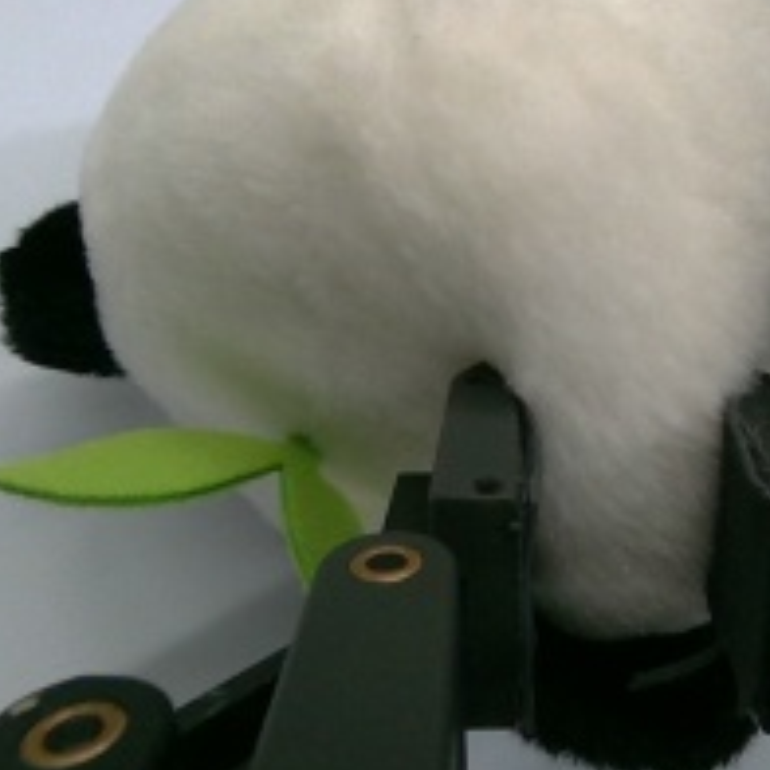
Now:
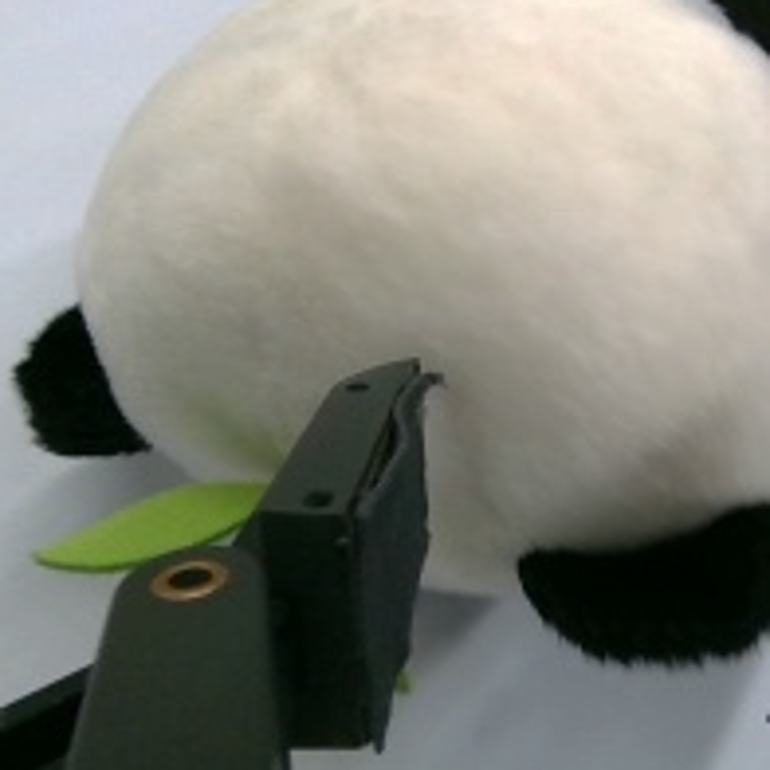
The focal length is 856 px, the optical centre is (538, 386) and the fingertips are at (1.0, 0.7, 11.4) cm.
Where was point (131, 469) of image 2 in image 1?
[100, 393]
